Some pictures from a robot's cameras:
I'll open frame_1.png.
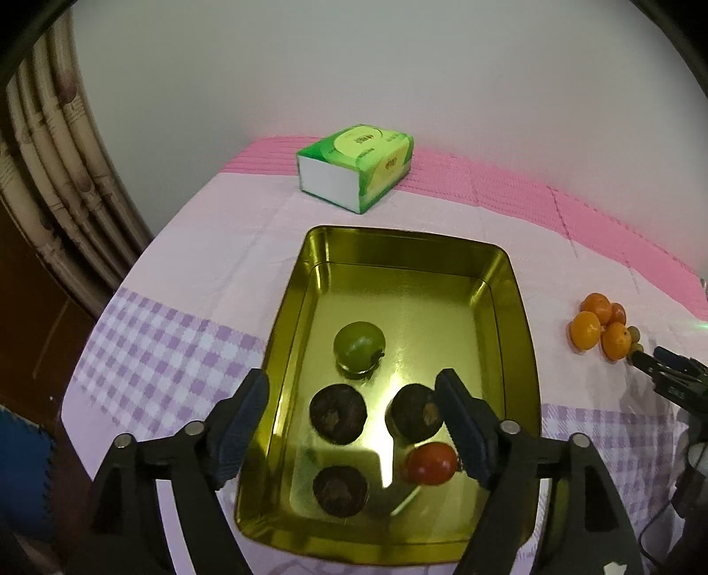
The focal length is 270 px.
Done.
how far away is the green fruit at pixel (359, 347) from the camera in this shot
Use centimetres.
17.9 cm
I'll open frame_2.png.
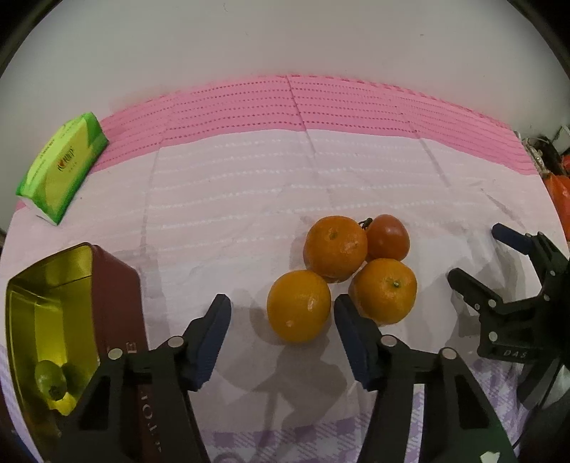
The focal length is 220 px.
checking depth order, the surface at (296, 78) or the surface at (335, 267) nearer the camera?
the surface at (335, 267)
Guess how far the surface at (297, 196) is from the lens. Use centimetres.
16.9 cm
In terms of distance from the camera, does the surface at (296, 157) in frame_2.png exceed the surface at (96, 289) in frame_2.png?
yes
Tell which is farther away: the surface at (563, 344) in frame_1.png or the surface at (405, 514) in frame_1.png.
the surface at (563, 344) in frame_1.png
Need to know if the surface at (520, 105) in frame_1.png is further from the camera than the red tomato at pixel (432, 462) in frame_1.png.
yes
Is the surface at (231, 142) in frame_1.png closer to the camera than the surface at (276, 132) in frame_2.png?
no
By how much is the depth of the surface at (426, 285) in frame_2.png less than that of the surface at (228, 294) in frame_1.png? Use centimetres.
10.0 cm
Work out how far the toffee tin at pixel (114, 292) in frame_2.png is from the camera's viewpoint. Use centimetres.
10.1 cm
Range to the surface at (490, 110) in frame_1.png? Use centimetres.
31.5 cm
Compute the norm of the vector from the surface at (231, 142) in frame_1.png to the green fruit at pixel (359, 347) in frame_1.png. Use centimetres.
55.8 cm
